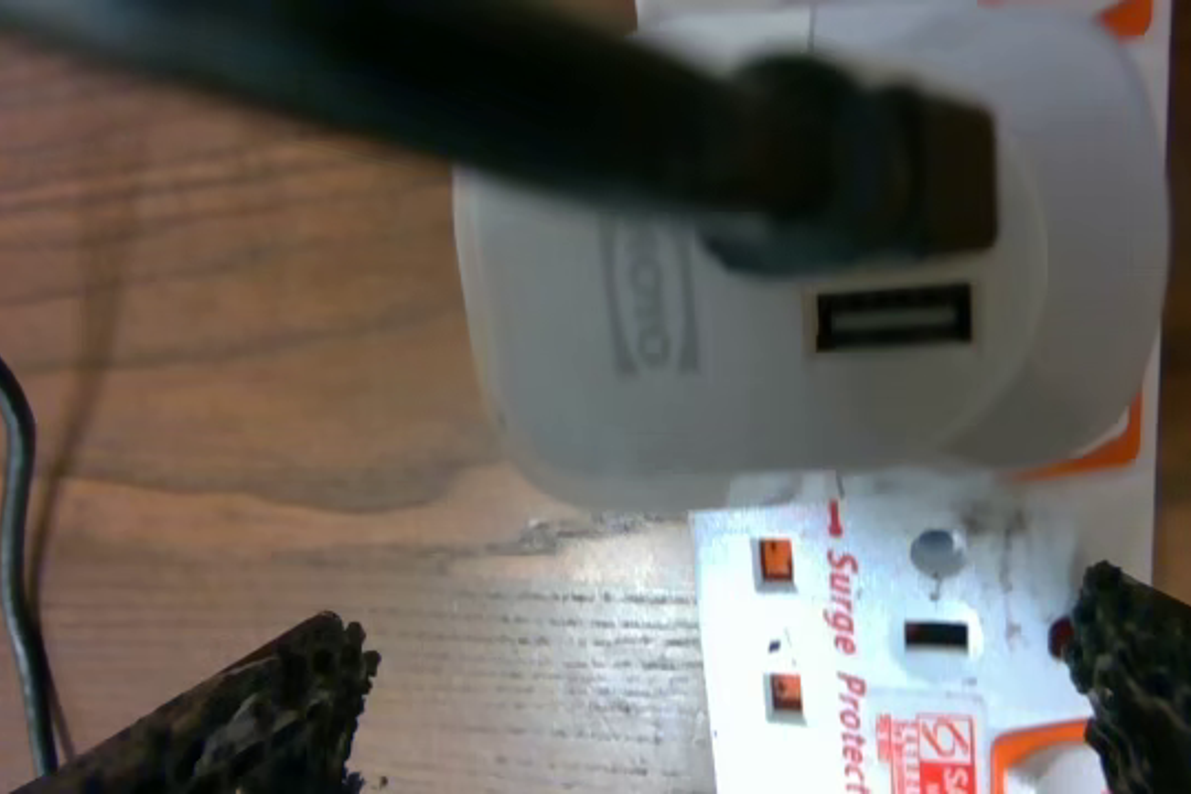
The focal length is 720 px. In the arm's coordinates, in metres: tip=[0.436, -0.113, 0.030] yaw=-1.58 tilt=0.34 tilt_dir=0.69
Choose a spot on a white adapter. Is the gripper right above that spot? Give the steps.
White adapter: at (682, 376)
Spot straight below the gripper: (712, 599)
Error right in the image ≈ 0.004 m
Error up in the image ≈ 0.040 m
Image right, in the arm's axes = (cos(yaw), sin(yaw)) = (cos(-1.58), sin(-1.58)) = (-0.009, -1.000)
Image up, in the arm's axes = (-sin(yaw), cos(yaw)) = (1.000, -0.009)
Move = error right · image right + error up · image up = 0.004 · (-0.009, -1.000) + 0.040 · (1.000, -0.009) = (0.040, -0.004) m
Target = tip + move = (0.436, -0.113) + (0.040, -0.004) = (0.476, -0.117) m
Distance to move = √(0.040² + (-0.004)²) = 0.040 m
Lined up (within 0.02 m)? 0.040 ≥ 0.02, so no
